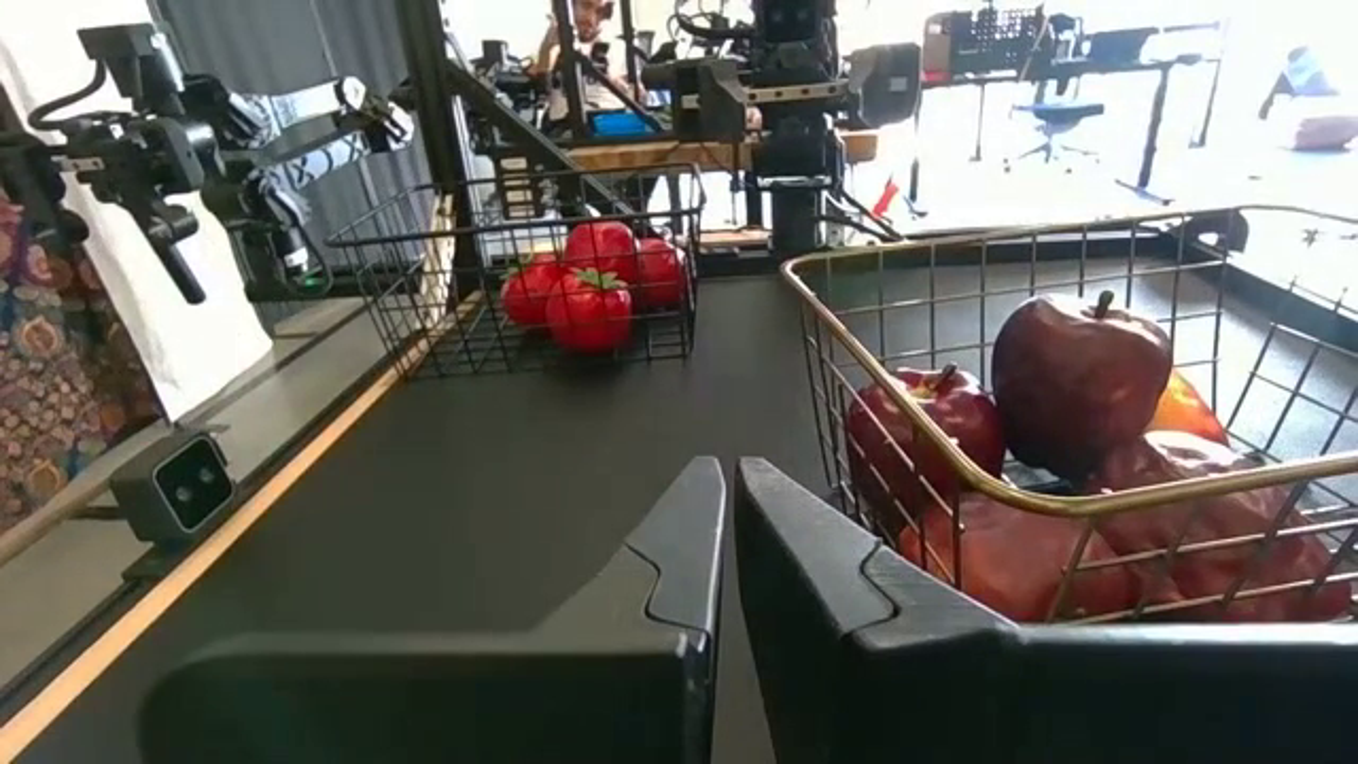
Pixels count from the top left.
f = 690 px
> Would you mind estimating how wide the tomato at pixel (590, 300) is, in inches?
~2.7 in
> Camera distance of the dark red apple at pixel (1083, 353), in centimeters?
~28.3 cm
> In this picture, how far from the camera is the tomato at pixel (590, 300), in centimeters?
~55.7 cm
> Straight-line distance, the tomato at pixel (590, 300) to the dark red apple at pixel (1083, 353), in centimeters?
~36.7 cm
